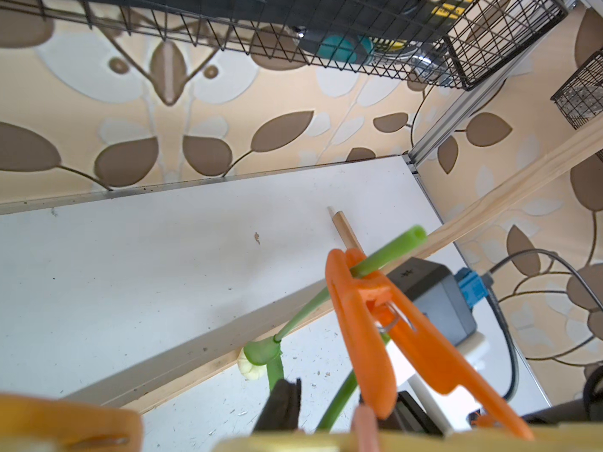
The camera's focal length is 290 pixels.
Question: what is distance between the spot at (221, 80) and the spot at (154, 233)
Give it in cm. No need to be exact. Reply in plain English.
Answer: The Euclidean distance from the spot at (221, 80) to the spot at (154, 233) measures 21 cm.

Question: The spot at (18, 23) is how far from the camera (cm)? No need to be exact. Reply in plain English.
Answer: Measured from the camera, the spot at (18, 23) is 25 cm away.

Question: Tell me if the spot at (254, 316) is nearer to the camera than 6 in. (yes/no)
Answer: No.

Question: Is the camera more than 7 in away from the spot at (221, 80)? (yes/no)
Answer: Yes.

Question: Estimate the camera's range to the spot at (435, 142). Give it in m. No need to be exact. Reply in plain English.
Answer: In camera coordinates, the spot at (435, 142) has a depth of 0.70 m.

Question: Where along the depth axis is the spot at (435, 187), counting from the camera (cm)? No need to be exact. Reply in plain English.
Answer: Seen from the camera, the spot at (435, 187) lies at a depth of 74 cm.

